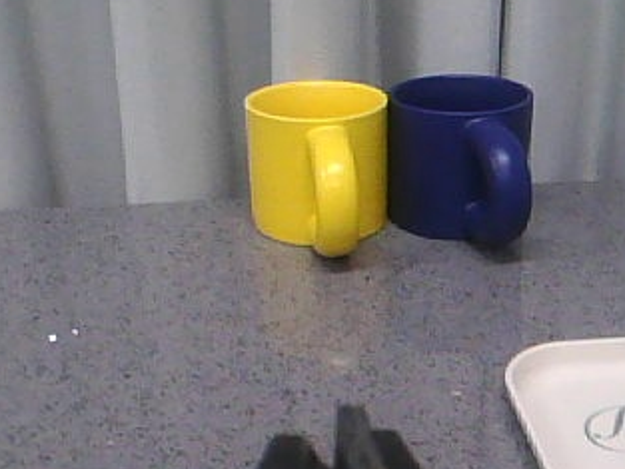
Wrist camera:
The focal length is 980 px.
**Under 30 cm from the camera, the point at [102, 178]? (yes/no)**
no

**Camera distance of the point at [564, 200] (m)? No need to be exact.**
around 0.66 m

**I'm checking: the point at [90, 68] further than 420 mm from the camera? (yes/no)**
yes

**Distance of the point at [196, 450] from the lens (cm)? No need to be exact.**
around 41 cm

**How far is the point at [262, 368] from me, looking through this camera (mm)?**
around 473 mm

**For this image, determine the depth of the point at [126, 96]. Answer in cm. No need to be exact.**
around 66 cm

